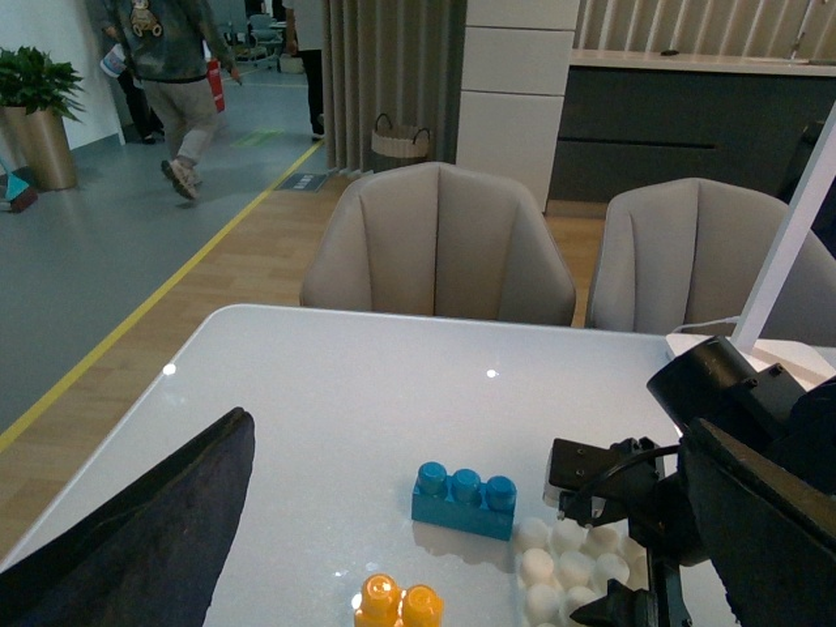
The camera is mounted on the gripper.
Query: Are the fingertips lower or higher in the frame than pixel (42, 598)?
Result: higher
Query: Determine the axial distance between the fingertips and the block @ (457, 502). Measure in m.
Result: 0.248 m
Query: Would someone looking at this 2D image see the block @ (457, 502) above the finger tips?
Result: no
